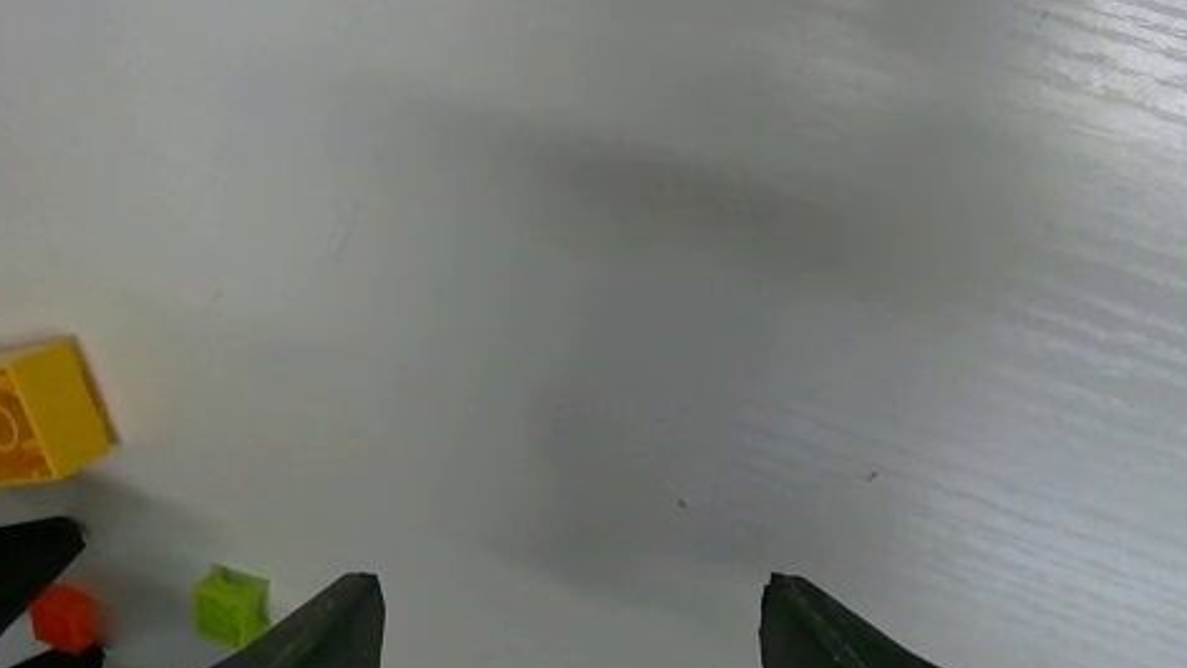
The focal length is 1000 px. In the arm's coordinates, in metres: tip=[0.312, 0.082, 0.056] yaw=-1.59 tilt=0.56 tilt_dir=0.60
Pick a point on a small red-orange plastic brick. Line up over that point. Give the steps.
Small red-orange plastic brick: pixel (61, 613)
Where the gripper would land: (687, 424)
Error right in the picture ≈ -0.186 m
Error up in the picture ≈ -0.084 m
Picture right, in the arm's axes = (cos(yaw), sin(yaw)) = (cos(-1.59), sin(-1.59)) = (-0.019, -1.000)
Picture up, in the arm's axes = (-sin(yaw), cos(yaw)) = (1.000, -0.019)
Move = error right · picture right + error up · picture up = -0.186 · (-0.019, -1.000) + (-0.084) · (1.000, -0.019) = (-0.080, 0.188) m
Target = tip + move = (0.312, 0.082) + (-0.080, 0.188) = (0.232, 0.270) m
Distance to move = √((-0.080)² + 0.188²) = 0.204 m
Lined up to begin with (within 0.02 m)? 0.204 ≥ 0.02, so no
